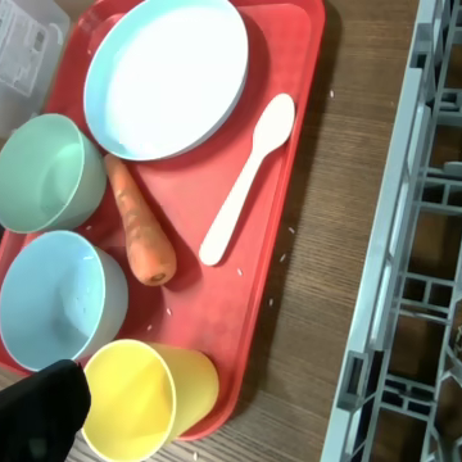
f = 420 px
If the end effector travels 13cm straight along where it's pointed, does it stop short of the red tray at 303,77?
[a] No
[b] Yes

b

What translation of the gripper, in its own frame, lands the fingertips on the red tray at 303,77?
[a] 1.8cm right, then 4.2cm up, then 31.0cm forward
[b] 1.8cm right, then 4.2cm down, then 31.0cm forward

a

